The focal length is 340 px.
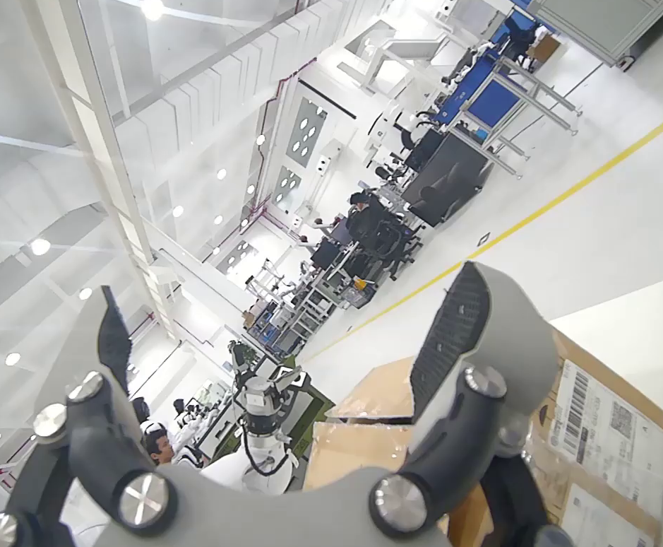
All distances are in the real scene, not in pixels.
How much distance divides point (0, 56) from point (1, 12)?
1.160 ft

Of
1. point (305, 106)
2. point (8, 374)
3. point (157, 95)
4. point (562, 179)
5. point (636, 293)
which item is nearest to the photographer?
point (636, 293)

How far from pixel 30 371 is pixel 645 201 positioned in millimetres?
7391

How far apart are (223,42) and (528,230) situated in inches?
157.57

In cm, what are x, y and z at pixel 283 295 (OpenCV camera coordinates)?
(-94.4, 40.6, 618.6)

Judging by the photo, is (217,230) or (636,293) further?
(217,230)

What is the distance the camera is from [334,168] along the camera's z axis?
20.258 ft

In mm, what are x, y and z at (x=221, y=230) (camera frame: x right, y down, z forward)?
(-2235, -839, 6481)

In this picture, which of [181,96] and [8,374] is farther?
[8,374]

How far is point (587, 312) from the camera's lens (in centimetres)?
48.9

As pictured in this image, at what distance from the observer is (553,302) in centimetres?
180.0

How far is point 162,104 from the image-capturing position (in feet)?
11.795

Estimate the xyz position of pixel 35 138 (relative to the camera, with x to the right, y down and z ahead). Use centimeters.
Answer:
(-296.9, -136.6, 291.5)

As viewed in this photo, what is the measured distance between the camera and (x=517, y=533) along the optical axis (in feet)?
0.223

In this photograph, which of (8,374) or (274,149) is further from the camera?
(274,149)

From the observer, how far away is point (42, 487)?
0.060m

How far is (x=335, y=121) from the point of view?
19.899ft

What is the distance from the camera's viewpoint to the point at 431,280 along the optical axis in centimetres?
351.2

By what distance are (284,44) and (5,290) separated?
16.106ft

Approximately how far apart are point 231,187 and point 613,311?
255.26 inches

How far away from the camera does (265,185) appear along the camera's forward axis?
6.389 m

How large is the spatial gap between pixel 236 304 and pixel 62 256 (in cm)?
269.0

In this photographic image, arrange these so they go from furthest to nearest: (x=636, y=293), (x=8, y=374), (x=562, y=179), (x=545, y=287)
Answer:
(x=8, y=374), (x=562, y=179), (x=545, y=287), (x=636, y=293)
